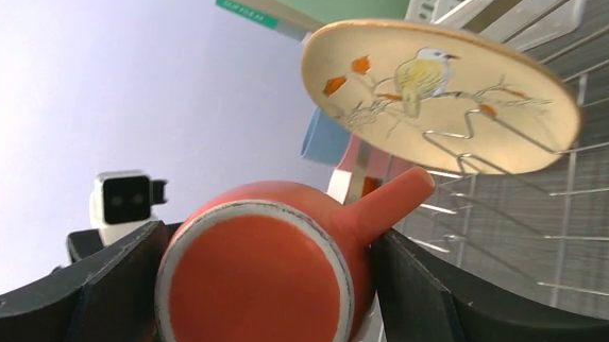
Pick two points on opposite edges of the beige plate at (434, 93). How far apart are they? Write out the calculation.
True span ≈ 18.9 cm
Edge pixels: (302, 69), (579, 126)
Span in pixels = sqrt((579 - 302)^2 + (126 - 69)^2) = 283 px
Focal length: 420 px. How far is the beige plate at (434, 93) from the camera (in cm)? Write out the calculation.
Distance from the camera = focal length * true span / span in pixels = 420 * 18.9 / 283 = 28.0 cm
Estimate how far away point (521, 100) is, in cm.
26.8
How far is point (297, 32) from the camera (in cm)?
55.0
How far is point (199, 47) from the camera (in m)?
0.832
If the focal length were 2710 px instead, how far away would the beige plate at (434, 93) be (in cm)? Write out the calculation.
Distance from the camera = focal length * true span / span in pixels = 2710 * 18.9 / 283 = 181.0 cm
